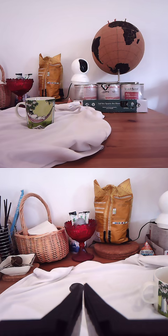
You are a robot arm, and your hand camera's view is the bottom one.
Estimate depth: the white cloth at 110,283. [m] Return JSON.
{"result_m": 0.457}
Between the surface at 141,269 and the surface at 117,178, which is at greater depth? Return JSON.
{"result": "surface at 117,178"}
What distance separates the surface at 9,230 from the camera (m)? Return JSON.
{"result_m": 0.605}
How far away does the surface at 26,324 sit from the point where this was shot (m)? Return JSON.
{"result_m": 0.056}
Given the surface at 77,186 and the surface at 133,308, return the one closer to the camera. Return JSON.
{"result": "surface at 133,308"}
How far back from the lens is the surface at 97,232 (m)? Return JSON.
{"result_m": 0.757}
